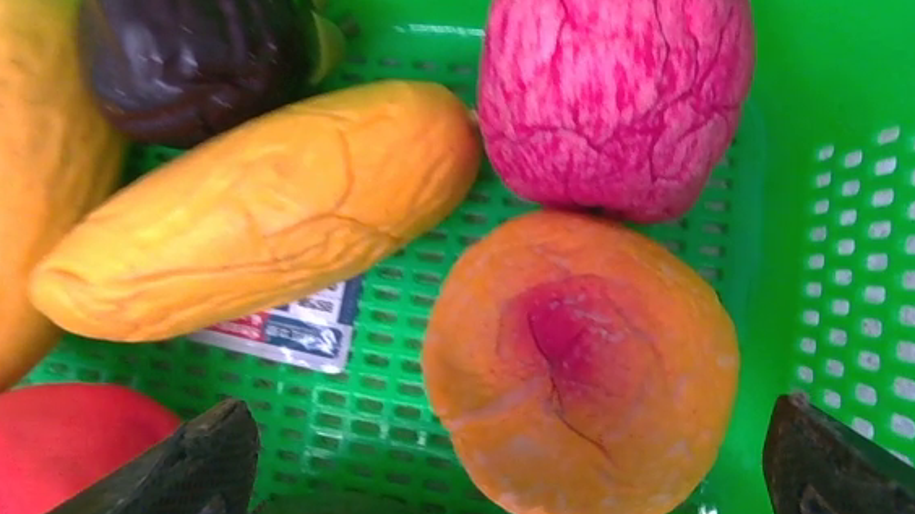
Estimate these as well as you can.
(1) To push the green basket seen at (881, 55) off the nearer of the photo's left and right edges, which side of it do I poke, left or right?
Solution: Left.
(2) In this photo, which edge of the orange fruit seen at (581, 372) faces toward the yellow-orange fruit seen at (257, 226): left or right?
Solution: Left.
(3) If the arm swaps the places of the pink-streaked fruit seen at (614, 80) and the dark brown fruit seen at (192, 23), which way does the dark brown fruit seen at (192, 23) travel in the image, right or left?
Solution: Right.
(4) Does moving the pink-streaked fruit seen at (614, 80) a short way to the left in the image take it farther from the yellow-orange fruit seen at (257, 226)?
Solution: No.
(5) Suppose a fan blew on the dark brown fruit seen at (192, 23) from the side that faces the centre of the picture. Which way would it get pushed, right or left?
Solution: Left.
